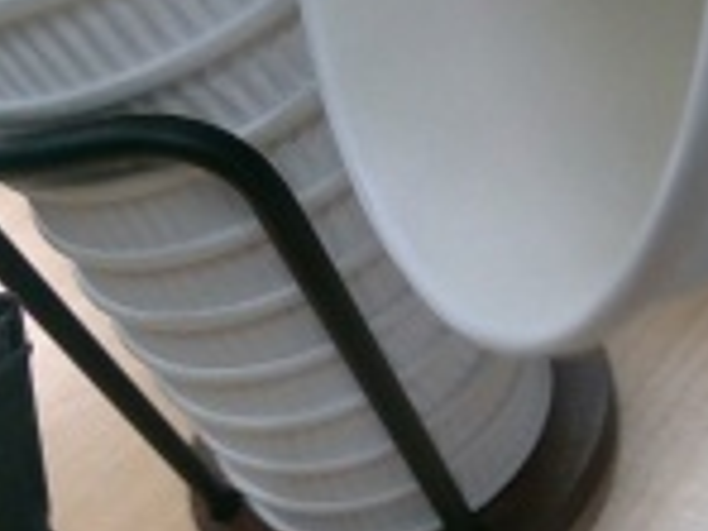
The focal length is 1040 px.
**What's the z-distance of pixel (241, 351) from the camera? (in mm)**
185 mm

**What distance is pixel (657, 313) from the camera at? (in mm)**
259 mm

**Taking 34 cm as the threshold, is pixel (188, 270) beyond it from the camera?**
no

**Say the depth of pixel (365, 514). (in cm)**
21.4 cm

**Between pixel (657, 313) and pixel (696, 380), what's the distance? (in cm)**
2.5 cm

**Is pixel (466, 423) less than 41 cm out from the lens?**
yes

